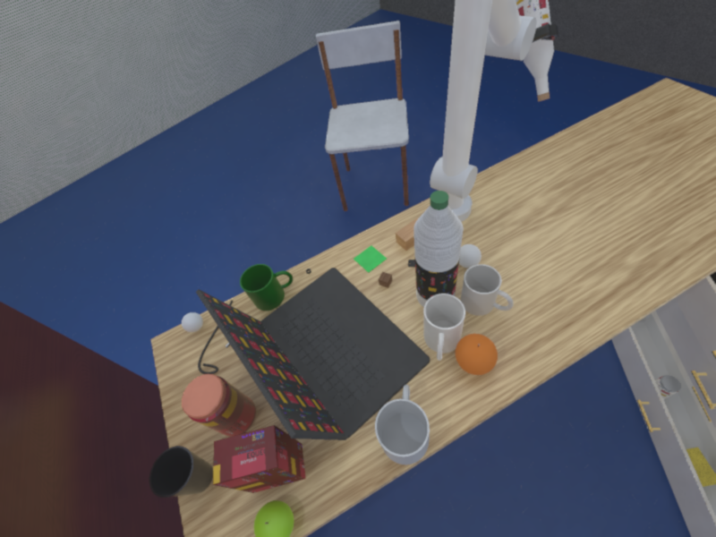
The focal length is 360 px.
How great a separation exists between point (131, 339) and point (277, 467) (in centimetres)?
178.5

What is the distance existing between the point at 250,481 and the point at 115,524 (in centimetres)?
31.4

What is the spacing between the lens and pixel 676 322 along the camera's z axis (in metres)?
1.19

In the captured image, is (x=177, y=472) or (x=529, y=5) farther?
(x=529, y=5)

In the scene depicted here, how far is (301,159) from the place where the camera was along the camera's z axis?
8.648ft

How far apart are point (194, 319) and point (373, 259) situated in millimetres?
459

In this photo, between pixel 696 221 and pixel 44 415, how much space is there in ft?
4.65

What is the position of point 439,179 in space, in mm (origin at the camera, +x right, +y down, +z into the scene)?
(200, -217, 879)

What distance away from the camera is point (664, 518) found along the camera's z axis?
3.931 ft

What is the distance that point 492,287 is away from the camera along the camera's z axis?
0.80 m

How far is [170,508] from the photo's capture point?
2.717ft

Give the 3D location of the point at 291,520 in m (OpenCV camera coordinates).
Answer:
(-0.111, 0.418, 0.598)

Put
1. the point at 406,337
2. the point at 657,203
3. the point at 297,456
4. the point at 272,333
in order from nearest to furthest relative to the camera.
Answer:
1. the point at 297,456
2. the point at 406,337
3. the point at 272,333
4. the point at 657,203

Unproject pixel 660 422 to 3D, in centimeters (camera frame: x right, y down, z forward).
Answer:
(106.7, 54.5, 127.4)

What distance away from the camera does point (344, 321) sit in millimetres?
827

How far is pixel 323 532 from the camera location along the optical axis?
1316 mm

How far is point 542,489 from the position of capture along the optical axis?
1294 mm

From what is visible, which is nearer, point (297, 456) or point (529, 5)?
point (297, 456)

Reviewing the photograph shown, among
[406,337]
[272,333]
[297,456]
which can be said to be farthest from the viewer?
[272,333]

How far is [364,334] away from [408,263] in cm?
22.0

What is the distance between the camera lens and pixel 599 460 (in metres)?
1.32

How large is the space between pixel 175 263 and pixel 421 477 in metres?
1.80
